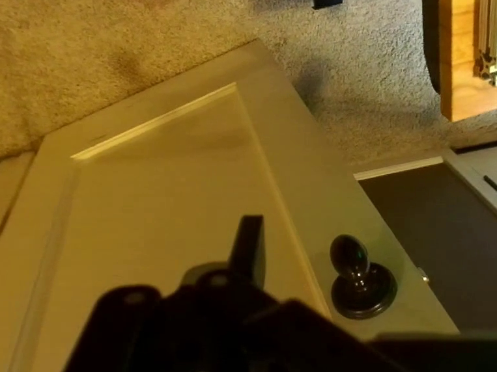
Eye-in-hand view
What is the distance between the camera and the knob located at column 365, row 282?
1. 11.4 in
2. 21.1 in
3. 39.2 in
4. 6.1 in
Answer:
2.
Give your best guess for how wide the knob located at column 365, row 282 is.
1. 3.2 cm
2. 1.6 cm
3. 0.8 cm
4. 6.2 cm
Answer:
4.
